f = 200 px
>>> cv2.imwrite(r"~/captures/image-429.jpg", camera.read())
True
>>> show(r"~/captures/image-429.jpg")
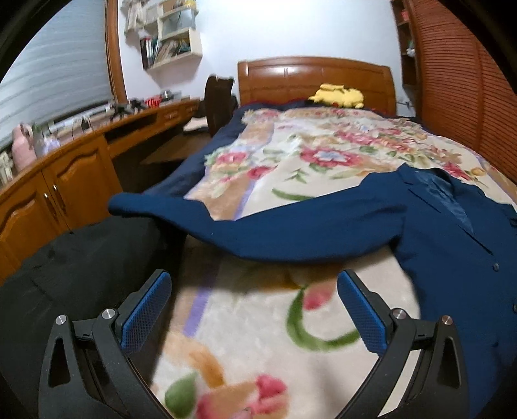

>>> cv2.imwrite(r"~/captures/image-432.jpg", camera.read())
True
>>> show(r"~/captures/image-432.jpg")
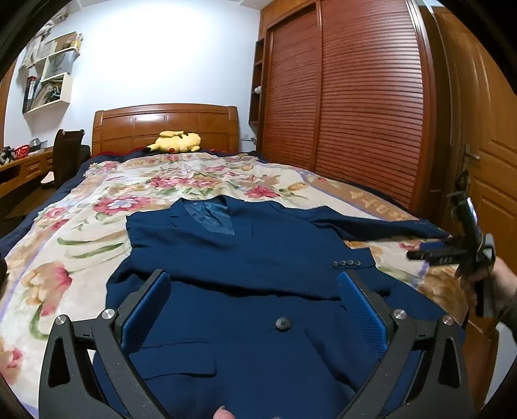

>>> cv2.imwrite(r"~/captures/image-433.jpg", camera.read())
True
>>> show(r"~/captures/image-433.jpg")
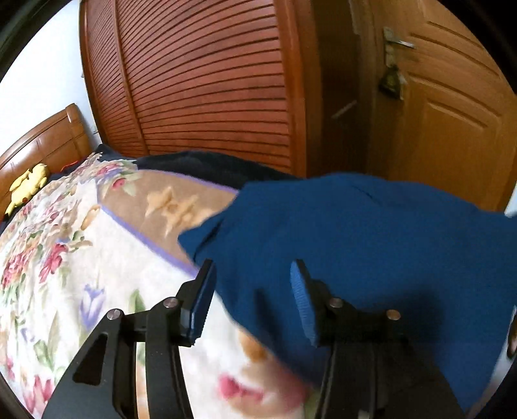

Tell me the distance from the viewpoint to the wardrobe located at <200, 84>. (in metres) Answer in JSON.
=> {"value_m": 0.388}
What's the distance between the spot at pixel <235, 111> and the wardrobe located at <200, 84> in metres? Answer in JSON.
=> {"value_m": 0.119}
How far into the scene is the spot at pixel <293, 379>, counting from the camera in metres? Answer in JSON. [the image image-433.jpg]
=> {"value_m": 0.140}
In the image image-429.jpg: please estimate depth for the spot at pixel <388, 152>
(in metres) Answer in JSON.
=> {"value_m": 0.556}
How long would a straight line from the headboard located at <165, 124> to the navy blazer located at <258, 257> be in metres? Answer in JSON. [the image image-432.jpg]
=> {"value_m": 1.679}
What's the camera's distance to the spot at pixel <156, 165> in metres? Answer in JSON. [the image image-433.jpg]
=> {"value_m": 0.474}
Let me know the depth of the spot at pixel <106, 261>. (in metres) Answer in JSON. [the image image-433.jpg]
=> {"value_m": 0.287}
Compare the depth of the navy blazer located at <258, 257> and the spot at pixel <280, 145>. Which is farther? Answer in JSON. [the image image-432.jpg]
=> {"value": "spot at pixel <280, 145>"}
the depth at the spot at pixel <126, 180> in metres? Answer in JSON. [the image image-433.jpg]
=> {"value_m": 0.425}
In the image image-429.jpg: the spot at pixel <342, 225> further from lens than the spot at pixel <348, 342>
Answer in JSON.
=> {"value": true}
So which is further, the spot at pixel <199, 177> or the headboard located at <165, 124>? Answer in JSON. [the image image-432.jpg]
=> {"value": "headboard located at <165, 124>"}
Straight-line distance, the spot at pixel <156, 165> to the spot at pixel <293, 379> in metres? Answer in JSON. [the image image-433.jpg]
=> {"value_m": 0.533}
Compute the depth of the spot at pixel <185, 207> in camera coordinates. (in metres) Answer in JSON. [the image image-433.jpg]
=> {"value_m": 0.322}
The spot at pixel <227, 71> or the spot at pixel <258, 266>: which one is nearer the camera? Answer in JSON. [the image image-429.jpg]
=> {"value": "spot at pixel <258, 266>"}
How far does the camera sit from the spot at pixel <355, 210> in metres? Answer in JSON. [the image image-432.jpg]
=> {"value_m": 0.615}
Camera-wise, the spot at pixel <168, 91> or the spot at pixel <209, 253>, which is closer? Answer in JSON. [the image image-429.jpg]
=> {"value": "spot at pixel <209, 253>"}
